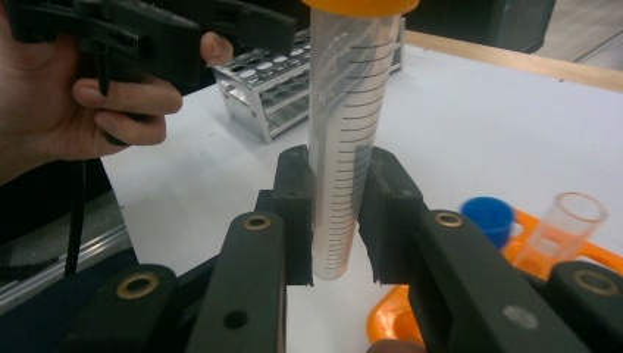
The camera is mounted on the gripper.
(1) closer one? the surface at (601, 15) / the orange-capped tube seen at (346, 138)
Solution: The orange-capped tube seen at (346, 138)
(2) The surface at (492, 221): less than 400 mm from camera? (yes/no)
Solution: Yes
(3) Okay, how far behind the surface at (429, 93) does the surface at (567, 19) sit in millimetres? A rough figure will do.
Solution: About 1816 mm
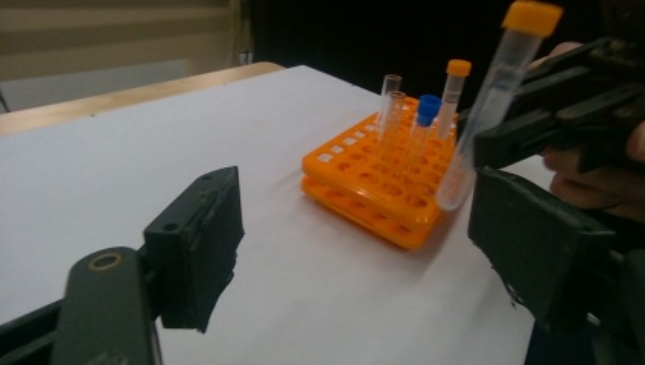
(4) closer one? the blue-capped tube seen at (425, 125) / the surface at (350, 154)
Solution: The blue-capped tube seen at (425, 125)
(5) The orange-capped tube seen at (452, 95): less than 400 mm from camera? (yes/no)
Solution: Yes
(6) Okay, how far behind the orange rack seen at (381, 189) does the surface at (311, 49) sit in millimetres? A rough figure will do.
Solution: About 1188 mm
